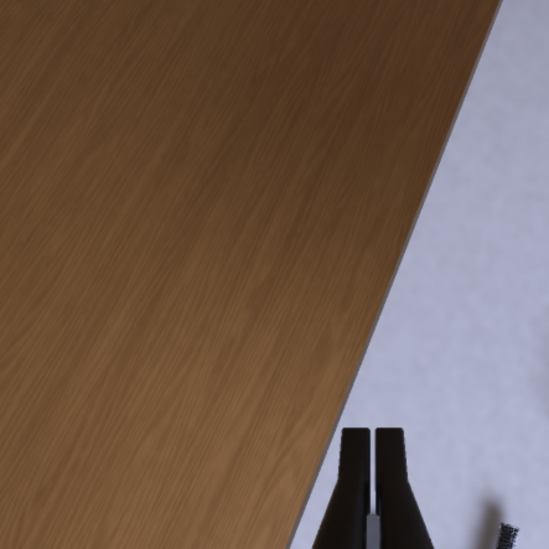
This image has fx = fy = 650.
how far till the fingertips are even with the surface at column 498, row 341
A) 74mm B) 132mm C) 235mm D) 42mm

B

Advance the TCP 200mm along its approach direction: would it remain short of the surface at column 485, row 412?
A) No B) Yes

A

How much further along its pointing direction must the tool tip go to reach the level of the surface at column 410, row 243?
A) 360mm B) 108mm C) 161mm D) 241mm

C

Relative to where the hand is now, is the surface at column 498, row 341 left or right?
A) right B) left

A

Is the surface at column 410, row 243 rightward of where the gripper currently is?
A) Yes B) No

A

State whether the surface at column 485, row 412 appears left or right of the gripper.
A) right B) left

A

